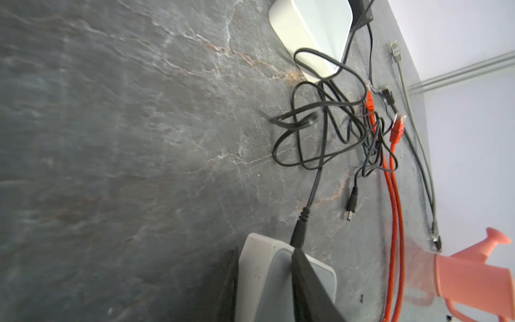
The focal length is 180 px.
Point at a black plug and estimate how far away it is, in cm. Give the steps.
Position in the image: (353, 198)
Endpoints: (348, 220), (354, 186)
Span in the image = sqrt((354 - 348)**2 + (220 - 186)**2) = 35 px
Actual span ~ 3.5 cm
Distance = focal length * actual span / span in the image = 180 * 3.5 / 35 = 18.0 cm
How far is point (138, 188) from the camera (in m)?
0.07
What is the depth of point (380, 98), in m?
0.30
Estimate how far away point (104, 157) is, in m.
0.07
